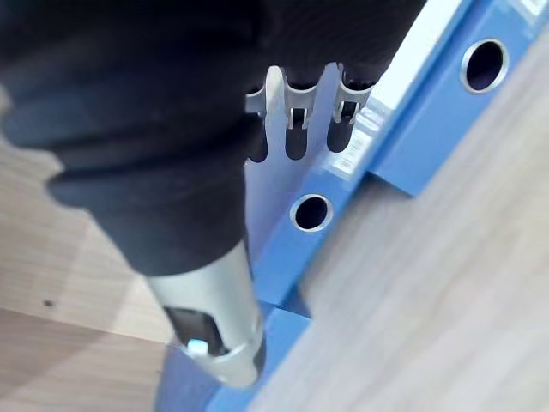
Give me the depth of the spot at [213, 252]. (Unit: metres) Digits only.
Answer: 0.061
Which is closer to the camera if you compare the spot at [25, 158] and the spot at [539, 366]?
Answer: spot at [539, 366]
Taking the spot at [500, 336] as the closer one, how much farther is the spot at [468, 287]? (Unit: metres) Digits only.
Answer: 0.021
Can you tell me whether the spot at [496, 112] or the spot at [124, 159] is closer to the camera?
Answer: spot at [124, 159]
